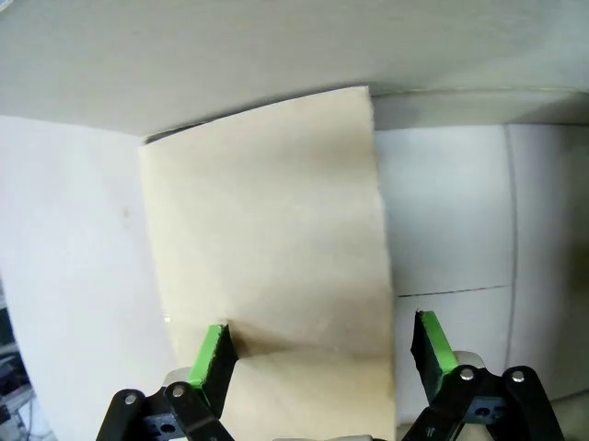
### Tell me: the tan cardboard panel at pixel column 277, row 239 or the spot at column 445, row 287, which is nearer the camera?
the tan cardboard panel at pixel column 277, row 239

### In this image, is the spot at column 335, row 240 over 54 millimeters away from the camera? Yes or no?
yes

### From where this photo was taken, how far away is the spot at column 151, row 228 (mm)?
162 millimeters

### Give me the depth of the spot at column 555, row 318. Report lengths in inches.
8.4 inches

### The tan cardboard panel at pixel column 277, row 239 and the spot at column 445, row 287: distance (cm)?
15.4 centimeters

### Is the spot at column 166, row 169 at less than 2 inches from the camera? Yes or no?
no

